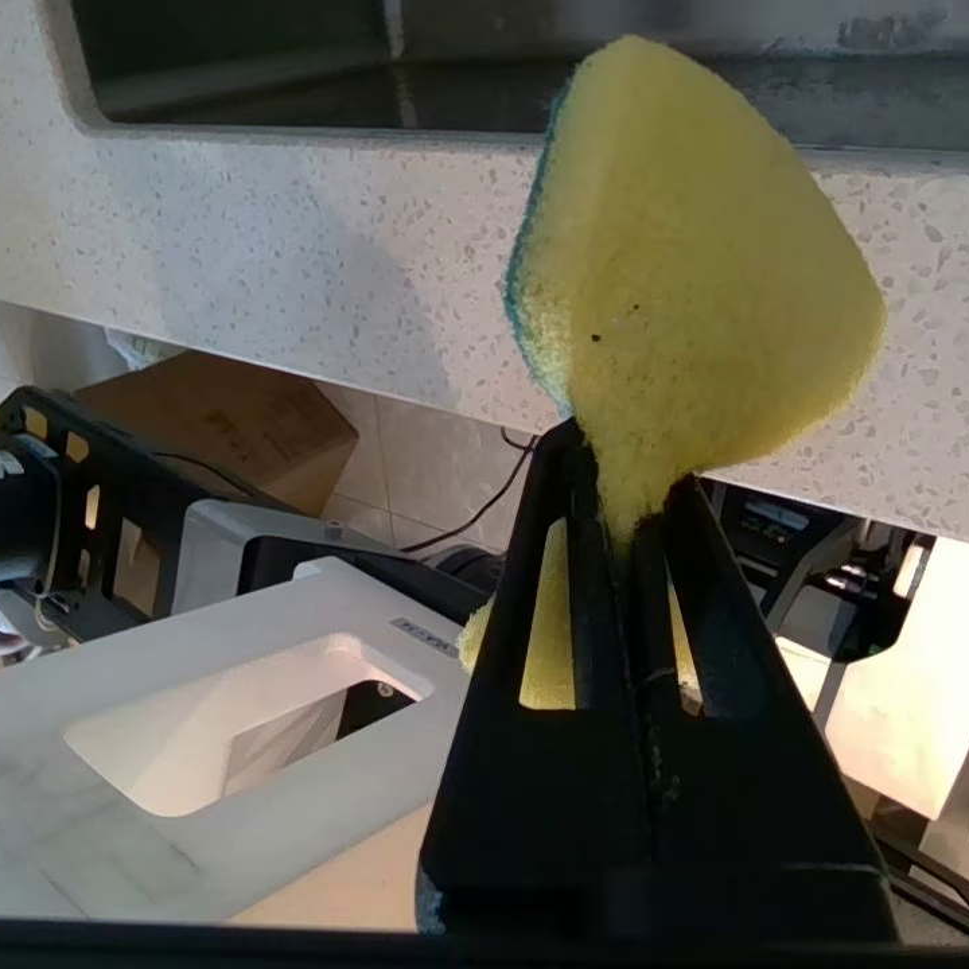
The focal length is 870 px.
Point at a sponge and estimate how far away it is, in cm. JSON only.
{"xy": [692, 298], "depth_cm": 12.6}
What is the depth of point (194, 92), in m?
0.453
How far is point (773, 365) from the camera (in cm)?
12.8
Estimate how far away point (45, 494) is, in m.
0.559
